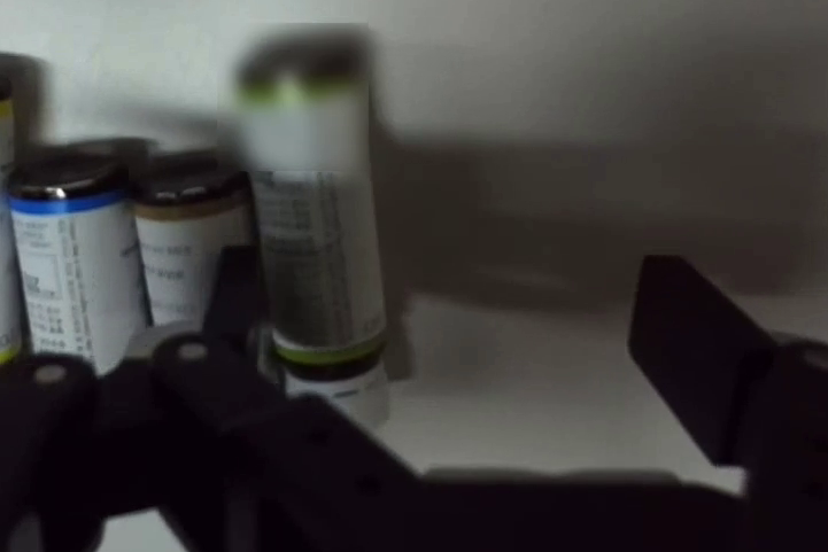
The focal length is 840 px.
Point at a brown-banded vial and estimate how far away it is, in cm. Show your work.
Position in the image: (194, 205)
Edges: (140, 245), (252, 234)
Span in pixels = √((252 - 140)² + (245 - 234)²) = 113 px
Physical span ≈ 2.2 cm
Depth = focal length · physical span / span in pixels = 840 · 2.2 / 113 = 16.4 cm
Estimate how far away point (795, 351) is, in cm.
12.3
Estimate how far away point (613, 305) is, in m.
0.183
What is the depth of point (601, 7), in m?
0.164
